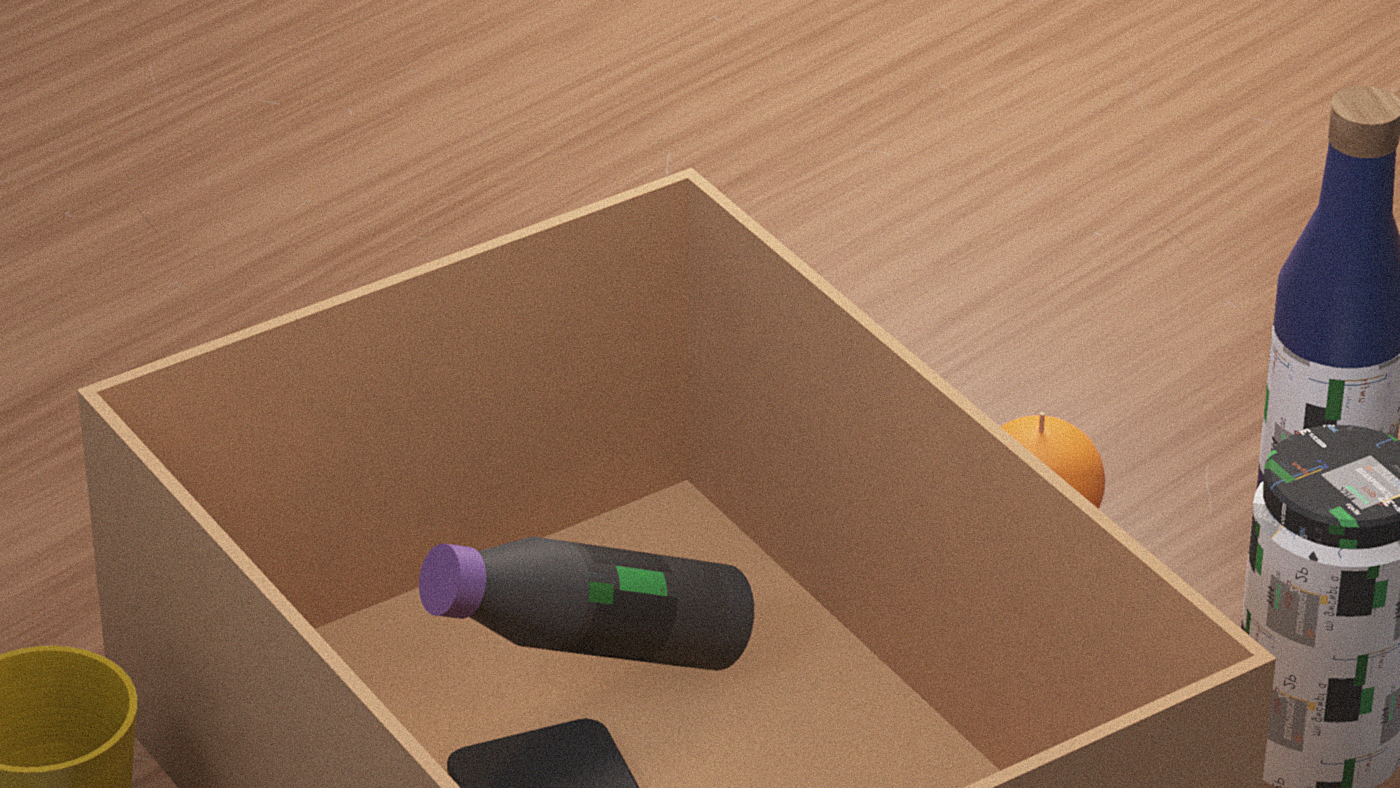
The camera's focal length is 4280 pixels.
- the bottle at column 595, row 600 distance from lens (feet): 5.9
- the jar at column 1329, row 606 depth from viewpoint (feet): 5.7
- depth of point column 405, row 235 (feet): 7.0
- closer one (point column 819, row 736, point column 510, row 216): point column 819, row 736
